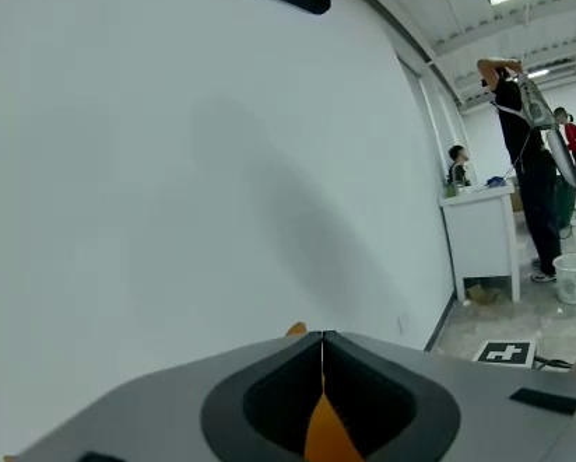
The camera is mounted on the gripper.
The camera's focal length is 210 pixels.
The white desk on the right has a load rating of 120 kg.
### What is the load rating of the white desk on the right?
120 kg

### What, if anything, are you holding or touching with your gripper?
Unclear; something orange shows between the dark parts

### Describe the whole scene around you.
A large plain white wall fills most of the view, with a grey surface and dark parts with something orange between them at the bottom. On the right, a person in dark clothes stands with raised arms near a white desk, and other people are visible behind. A white bin and a black-and-white square marker are also on that side.

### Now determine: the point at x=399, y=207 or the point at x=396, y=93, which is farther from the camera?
The point at x=396, y=93

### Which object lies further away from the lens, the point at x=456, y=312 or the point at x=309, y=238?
The point at x=456, y=312

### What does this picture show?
It shows a tilted, low view of a white-walled indoor workspace, with people near a white desk on the right and grey and dark parts in the foreground.

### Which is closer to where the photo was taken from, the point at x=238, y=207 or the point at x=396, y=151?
The point at x=238, y=207

